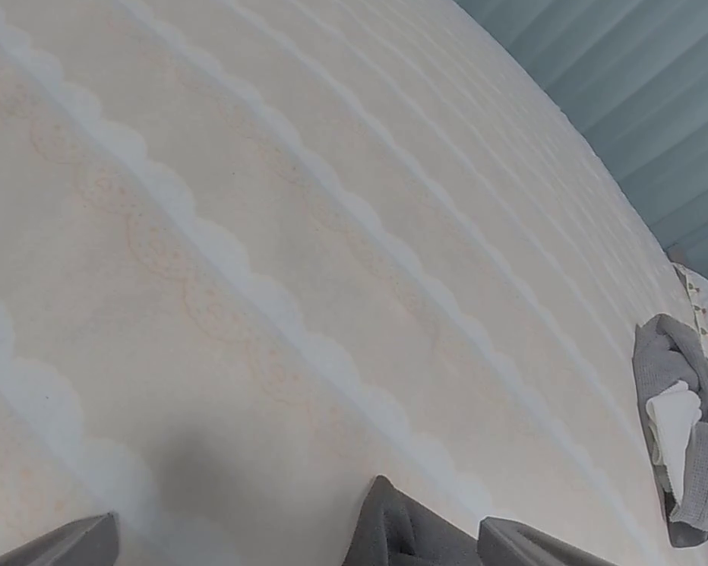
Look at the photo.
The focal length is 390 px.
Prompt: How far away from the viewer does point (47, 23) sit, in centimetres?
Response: 13.9

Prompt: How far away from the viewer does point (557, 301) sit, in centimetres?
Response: 29.2

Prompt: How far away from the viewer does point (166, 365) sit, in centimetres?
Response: 10.4

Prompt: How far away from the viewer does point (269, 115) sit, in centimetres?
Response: 19.0

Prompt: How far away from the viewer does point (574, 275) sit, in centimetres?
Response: 34.6

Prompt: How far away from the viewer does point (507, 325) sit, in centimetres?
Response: 22.7

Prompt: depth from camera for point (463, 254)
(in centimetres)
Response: 23.3

